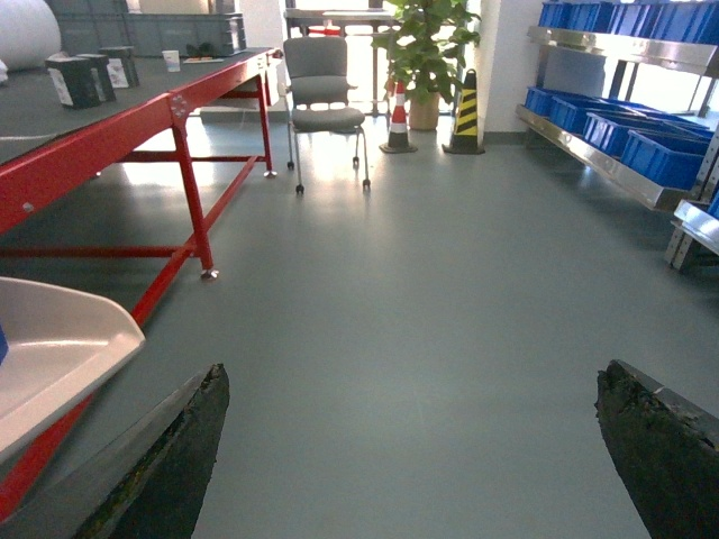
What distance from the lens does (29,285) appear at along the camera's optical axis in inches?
12.18

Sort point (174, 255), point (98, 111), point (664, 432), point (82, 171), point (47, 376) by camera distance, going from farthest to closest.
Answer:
point (174, 255), point (98, 111), point (82, 171), point (47, 376), point (664, 432)

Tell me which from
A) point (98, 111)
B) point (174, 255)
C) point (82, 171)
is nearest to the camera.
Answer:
point (82, 171)

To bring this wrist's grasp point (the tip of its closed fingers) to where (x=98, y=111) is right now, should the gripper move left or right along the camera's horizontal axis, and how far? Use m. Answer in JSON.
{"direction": "left", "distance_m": 0.785}

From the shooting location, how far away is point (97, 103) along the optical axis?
135.7 cm

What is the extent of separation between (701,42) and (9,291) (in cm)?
236.2

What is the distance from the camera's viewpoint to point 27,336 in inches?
12.02

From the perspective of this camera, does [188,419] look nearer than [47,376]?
Yes

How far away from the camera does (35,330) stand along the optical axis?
30.7 centimetres

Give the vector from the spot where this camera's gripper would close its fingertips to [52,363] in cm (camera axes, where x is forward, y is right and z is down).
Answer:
(19.2, -21.6, 3.3)

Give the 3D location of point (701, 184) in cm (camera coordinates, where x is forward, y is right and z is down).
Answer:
(193.3, 144.4, -40.8)

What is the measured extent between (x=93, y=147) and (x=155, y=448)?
1.284 m

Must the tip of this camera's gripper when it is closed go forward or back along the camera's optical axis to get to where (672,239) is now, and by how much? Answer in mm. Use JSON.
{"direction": "forward", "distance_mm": 2009}

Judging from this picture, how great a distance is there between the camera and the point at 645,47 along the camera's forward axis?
2060 millimetres

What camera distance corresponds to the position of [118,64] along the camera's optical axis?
1620 mm

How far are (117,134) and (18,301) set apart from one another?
1107mm

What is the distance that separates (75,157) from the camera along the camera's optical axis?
3.476 ft

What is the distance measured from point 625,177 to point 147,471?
2566 mm

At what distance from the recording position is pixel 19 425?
23.5 centimetres

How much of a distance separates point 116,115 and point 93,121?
0.315 feet

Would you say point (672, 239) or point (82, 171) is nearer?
point (82, 171)

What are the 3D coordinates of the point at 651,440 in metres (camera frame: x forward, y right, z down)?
(0.080, 0.051, 0.029)

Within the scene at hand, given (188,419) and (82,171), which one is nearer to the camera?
(188,419)

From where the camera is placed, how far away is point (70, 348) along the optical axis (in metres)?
0.306

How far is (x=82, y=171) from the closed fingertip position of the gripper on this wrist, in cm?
123.4

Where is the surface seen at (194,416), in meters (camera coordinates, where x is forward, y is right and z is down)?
(0.083, -0.032, 0.025)
